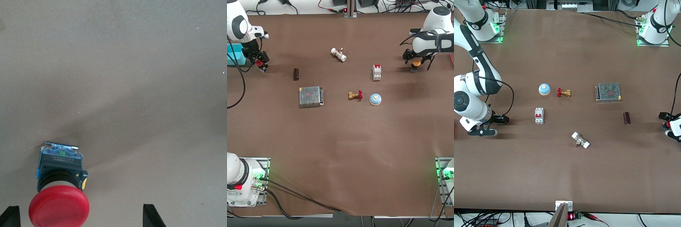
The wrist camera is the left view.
Question: The red button at (59, 206) sideways from the fingers: how far? Use cm.
Answer: Left by 1.2 cm.

